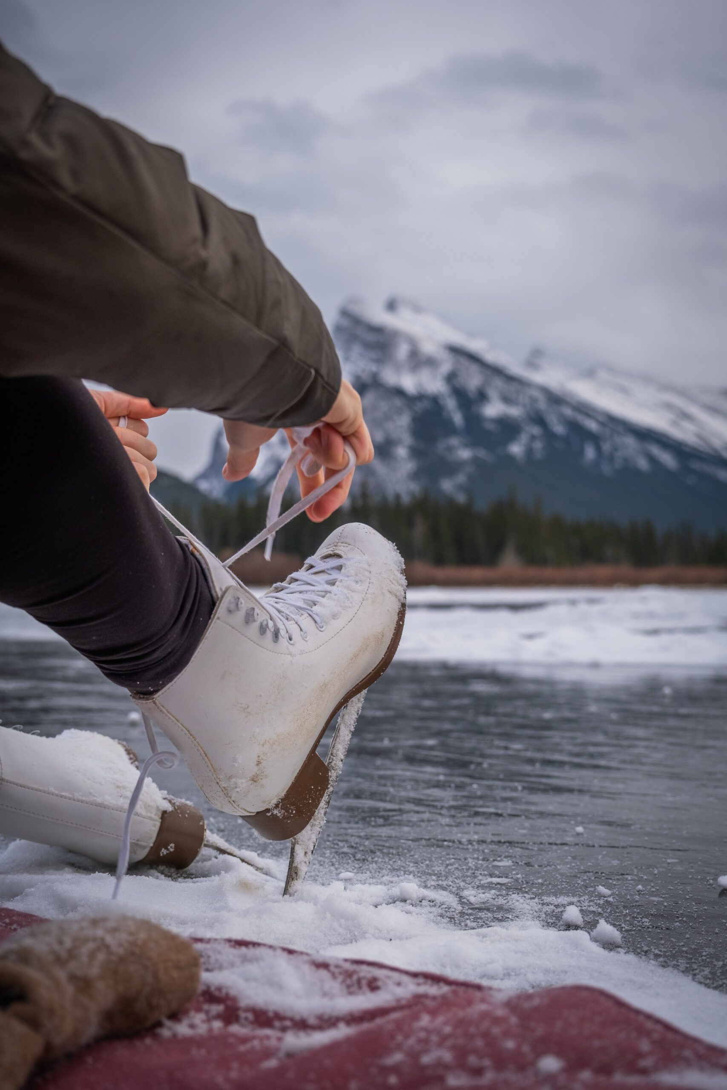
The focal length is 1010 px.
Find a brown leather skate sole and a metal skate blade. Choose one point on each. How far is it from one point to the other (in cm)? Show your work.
Brown leather skate sole: at (313, 766), depth ≈ 75.1 cm
Metal skate blade: at (320, 818), depth ≈ 75.9 cm
Difference across the image ≈ 4.1 cm
Depth difference = 75.9 - 75.1 = 0.8 cm
Total distance = √(difference across the image² + depth difference²) = √(4.1² + 0.8²) = 4.2 cm
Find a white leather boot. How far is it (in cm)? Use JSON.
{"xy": [283, 676], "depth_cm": 70.7}
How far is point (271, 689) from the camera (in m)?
0.699
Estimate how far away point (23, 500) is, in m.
0.563
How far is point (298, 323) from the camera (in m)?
0.561
